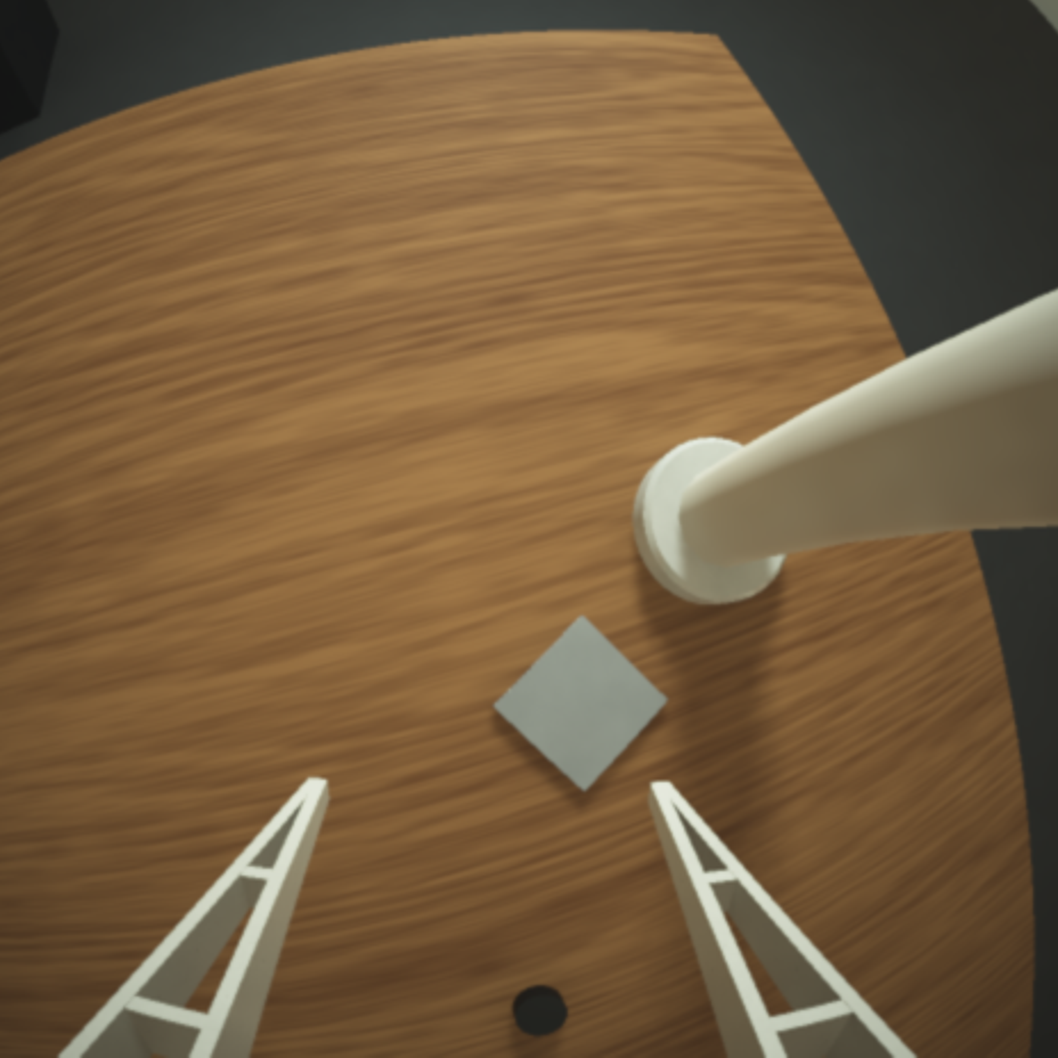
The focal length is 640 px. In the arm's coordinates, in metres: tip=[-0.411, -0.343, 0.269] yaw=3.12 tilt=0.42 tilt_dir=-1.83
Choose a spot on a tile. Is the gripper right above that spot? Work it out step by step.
Tile: pixel (580, 703)
Where the gripper would land: (447, 705)
Offset right in the picture ≈ 0.066 m
Offset up in the picture ≈ 0.000 m
Picture right, in the arm's axes = (cos(yaw), sin(yaw)) = (cos(3.12), sin(3.12)) = (-1.000, 0.022)
Picture up, in the arm's axes = (-sin(yaw), cos(yaw)) = (-0.022, -1.000)
Move = offset right × picture right + offset up × picture up = 0.066 × (-1.000, 0.022) + 0.000 × (-0.022, -1.000) = (-0.066, 0.001) m
Target = tip + move = (-0.411, -0.343) + (-0.066, 0.001) = (-0.477, -0.342) m
Distance to move = √((-0.066)² + 0.001²) = 0.066 m
Lined up (within 0.02 m)? 0.066 ≥ 0.02, so no
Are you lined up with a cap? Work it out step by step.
Cap: pixel (539, 1011)
Where the gripper would land: (447, 705)
Offset right in the picture ≈ 0.046 m
Offset up in the picture ≈ -0.172 m
Picture right, in the arm's axes = (cos(yaw), sin(yaw)) = (cos(3.12), sin(3.12)) = (-1.000, 0.022)
Picture up, in the arm's axes = (-sin(yaw), cos(yaw)) = (-0.022, -1.000)
Move = offset right × picture right + offset up × picture up = 0.046 × (-1.000, 0.022) + (-0.172) × (-0.022, -1.000) = (-0.042, 0.173) m
Target = tip + move = (-0.411, -0.343) + (-0.042, 0.173) = (-0.453, -0.170) m
Distance to move = √((-0.042)² + 0.173²) = 0.178 m
Lined up (within 0.02 m)? 0.178 ≥ 0.02, so no
